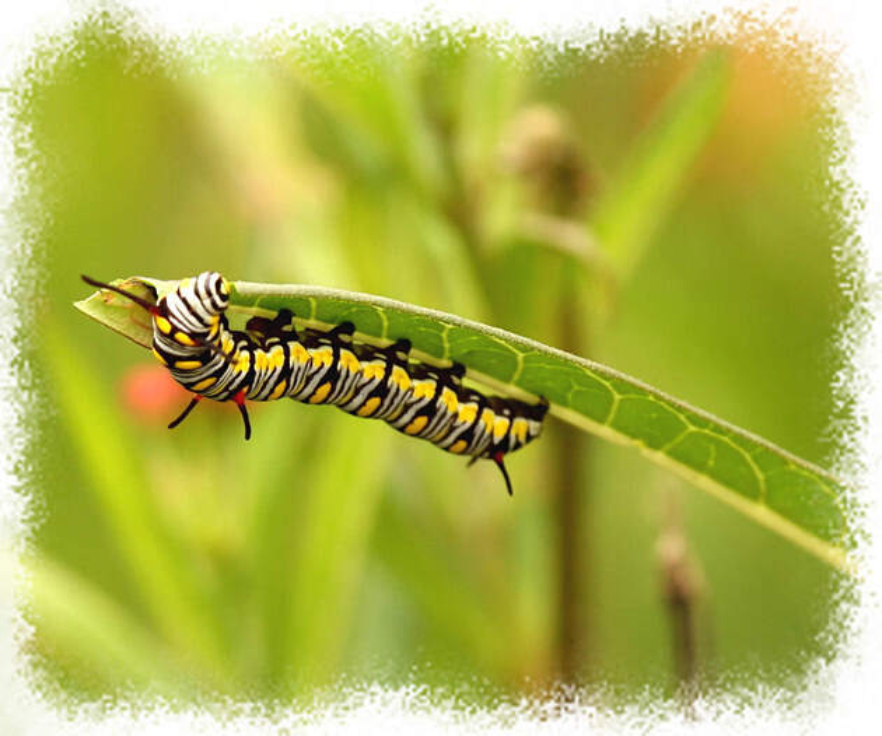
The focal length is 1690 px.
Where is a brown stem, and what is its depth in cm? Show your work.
Location: (679, 600)
Edge pixels: (671, 491), (690, 712)
Size in pixels = sqrt((690 - 671)**2 + (712 - 491)**2) = 222 px
Physical size ~ 2.6 cm
Depth = focal length * physical size / size in pixels = 1690 * 2.6 / 222 = 19.8 cm
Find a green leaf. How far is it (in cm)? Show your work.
Location: (574, 402)
Edge pixels: (93, 295), (849, 514)
Size in pixels = sqrt((849 - 93)**2 + (514 - 295)**2) = 787 px
Physical size ~ 7.7 cm
Depth = focal length * physical size / size in pixels = 1690 * 7.7 / 787 = 16.5 cm
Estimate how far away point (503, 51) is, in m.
0.221
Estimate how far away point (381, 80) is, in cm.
20.7
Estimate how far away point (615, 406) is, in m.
0.163
